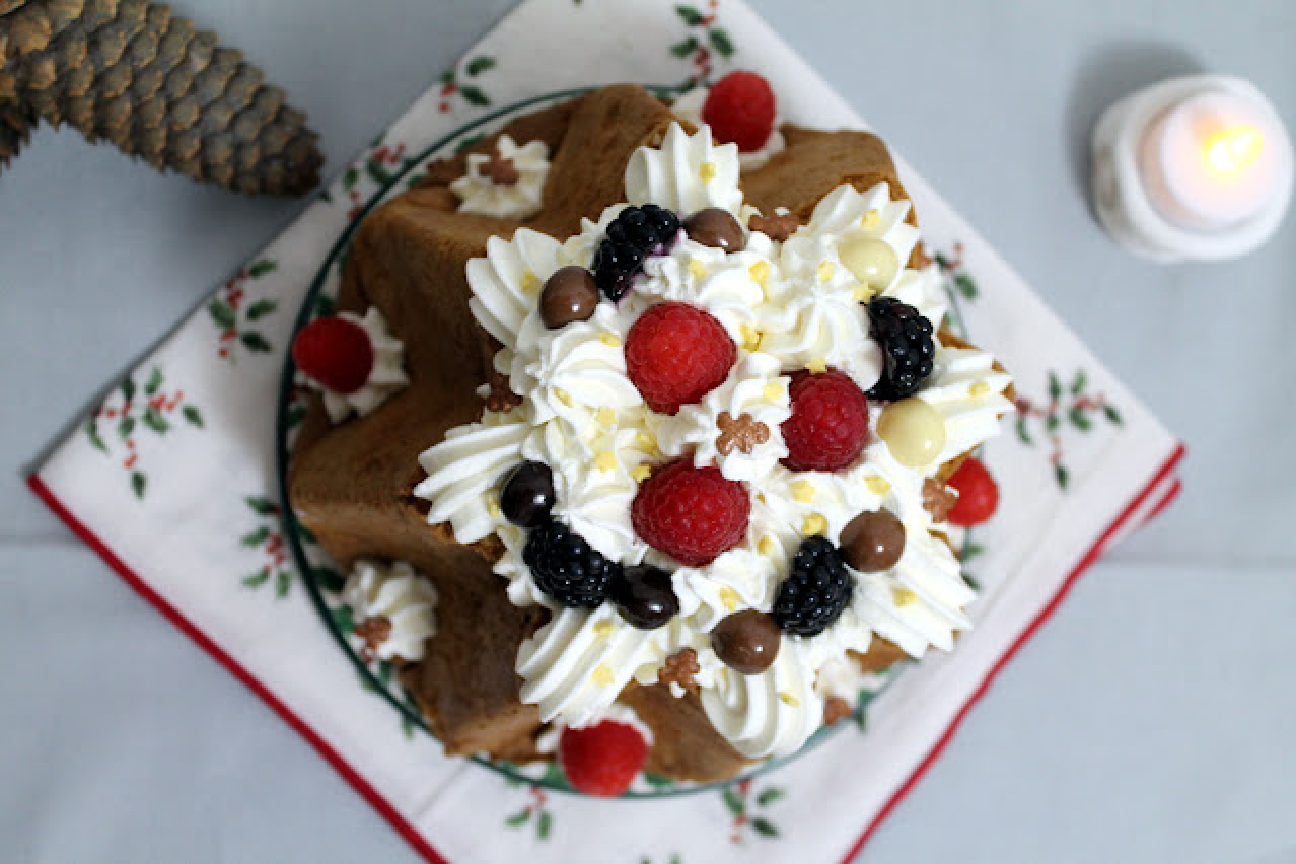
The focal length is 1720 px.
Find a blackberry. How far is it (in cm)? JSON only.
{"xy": [901, 347], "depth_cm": 37.5}
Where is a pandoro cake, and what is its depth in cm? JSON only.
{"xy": [641, 433], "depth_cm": 38.0}
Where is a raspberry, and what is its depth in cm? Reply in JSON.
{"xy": [690, 512], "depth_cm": 36.2}
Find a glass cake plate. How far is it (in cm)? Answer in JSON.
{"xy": [319, 560], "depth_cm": 47.4}
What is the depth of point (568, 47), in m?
0.502
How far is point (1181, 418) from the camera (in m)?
0.540
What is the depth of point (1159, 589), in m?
0.536
